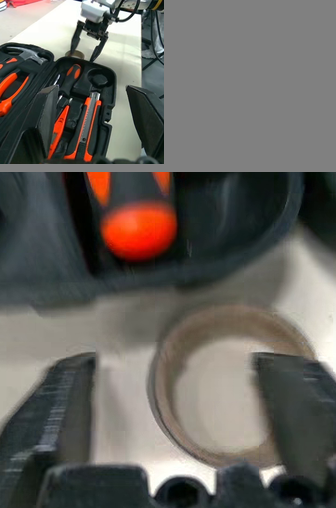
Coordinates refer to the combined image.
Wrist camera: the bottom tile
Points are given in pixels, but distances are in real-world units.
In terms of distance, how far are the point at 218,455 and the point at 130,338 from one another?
47mm

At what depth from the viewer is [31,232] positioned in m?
0.108

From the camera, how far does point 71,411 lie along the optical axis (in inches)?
3.01

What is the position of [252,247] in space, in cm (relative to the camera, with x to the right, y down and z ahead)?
(2.3, -2.6, 10.5)

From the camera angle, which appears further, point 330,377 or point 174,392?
point 174,392

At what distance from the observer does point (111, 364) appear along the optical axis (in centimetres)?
11.5

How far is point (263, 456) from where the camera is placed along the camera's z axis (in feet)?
0.398

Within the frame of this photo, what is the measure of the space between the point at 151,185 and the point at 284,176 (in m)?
0.041

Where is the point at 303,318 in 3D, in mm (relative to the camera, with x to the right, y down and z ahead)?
(46, -7, 128)

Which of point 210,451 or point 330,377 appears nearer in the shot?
point 330,377

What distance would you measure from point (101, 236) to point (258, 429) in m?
0.081

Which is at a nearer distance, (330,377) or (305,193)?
(330,377)

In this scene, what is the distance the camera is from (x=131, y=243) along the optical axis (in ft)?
0.373

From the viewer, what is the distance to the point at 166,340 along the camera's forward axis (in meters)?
0.119

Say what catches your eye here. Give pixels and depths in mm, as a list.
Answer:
- tape roll (224, 384): 122 mm

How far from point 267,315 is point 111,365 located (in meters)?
0.055

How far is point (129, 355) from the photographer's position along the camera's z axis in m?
0.117

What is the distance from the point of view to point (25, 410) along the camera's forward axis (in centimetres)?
7.0
